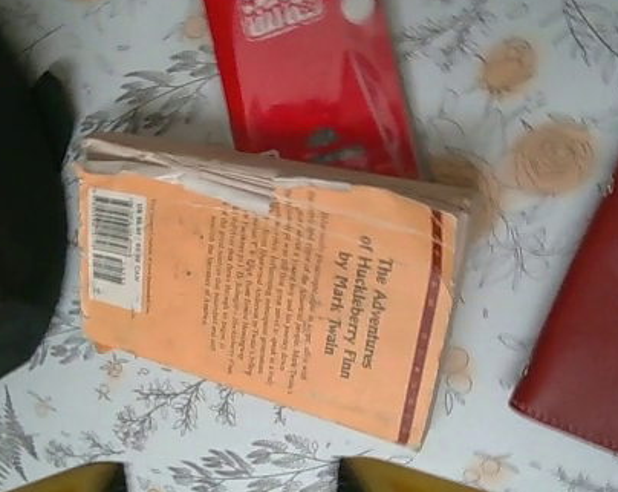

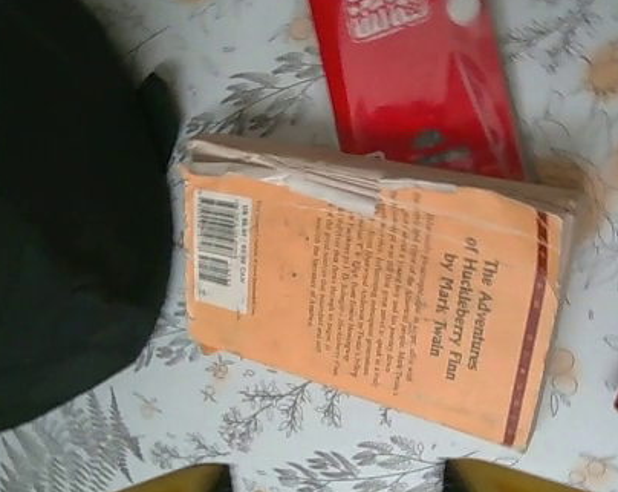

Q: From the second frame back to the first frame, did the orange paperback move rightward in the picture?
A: no
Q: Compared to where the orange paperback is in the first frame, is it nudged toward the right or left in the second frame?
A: right
